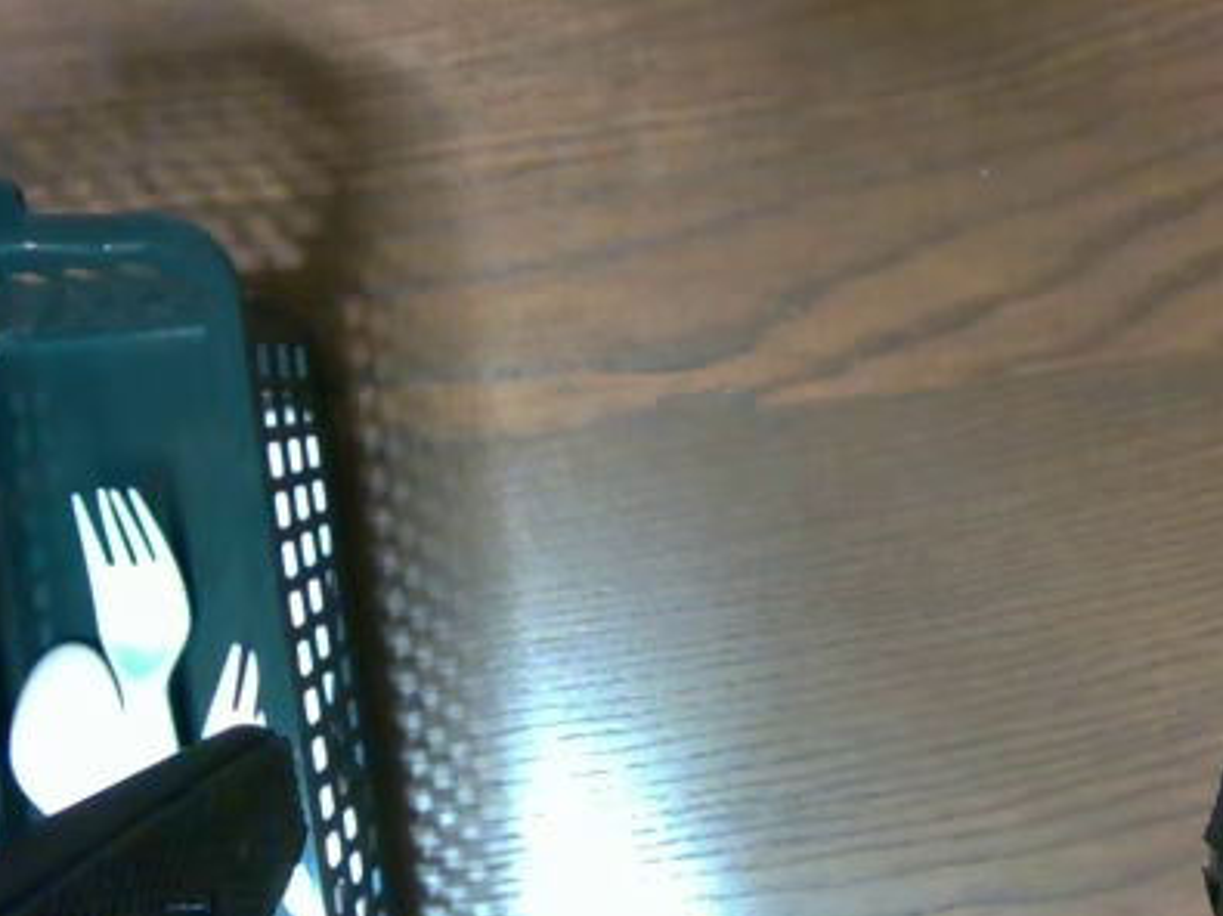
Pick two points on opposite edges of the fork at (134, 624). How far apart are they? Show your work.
Real span ~ 2.5 cm
Edge pixels: (101, 632), (189, 613)
Apparent span = sqrt((189 - 101)**2 + (632 - 613)**2) = 90 px
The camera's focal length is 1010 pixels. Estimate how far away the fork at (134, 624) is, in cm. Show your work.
Distance = focal length * real span / apparent span = 1010 * 2.5 / 90 = 28.1 cm
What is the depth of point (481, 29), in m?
0.289
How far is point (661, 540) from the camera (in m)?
0.301
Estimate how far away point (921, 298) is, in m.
0.299
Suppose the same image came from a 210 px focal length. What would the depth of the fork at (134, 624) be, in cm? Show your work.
Distance = focal length * real span / apparent span = 210 * 2.5 / 90 = 5.8 cm
